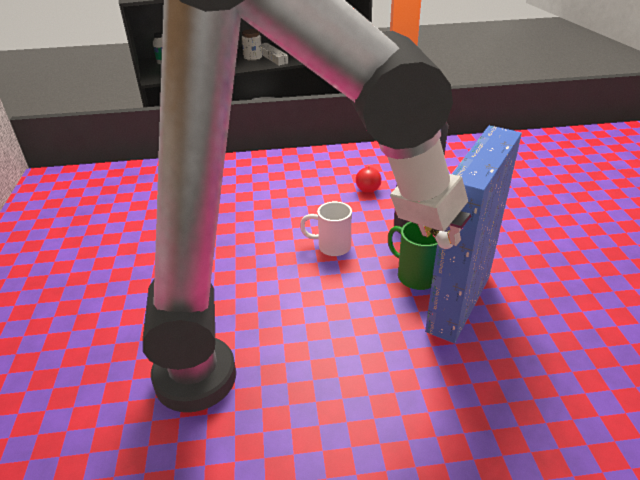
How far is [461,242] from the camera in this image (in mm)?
772

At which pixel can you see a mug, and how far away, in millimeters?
[331, 230], 1040 millimeters

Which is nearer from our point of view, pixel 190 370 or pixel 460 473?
pixel 460 473

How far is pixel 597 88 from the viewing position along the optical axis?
4.941ft

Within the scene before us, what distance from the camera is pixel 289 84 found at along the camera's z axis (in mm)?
2440

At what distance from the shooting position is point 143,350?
716mm

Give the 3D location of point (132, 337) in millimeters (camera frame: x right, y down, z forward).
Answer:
(-319, 166, 918)

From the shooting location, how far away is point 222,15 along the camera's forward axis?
501 millimetres

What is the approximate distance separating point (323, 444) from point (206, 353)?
20.6cm

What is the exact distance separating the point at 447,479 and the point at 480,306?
0.338 metres

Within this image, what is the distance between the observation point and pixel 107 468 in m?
0.731

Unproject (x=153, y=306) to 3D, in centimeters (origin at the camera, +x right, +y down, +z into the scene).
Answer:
(-22.4, 9.0, 72.8)

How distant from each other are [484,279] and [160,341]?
56.9 cm

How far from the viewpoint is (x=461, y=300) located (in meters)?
0.832

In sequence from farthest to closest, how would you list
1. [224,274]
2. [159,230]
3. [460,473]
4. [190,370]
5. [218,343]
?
[224,274]
[218,343]
[190,370]
[460,473]
[159,230]

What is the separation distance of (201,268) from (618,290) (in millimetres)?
757

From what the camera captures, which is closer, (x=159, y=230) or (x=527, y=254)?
(x=159, y=230)

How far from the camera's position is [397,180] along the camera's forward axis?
0.670 meters
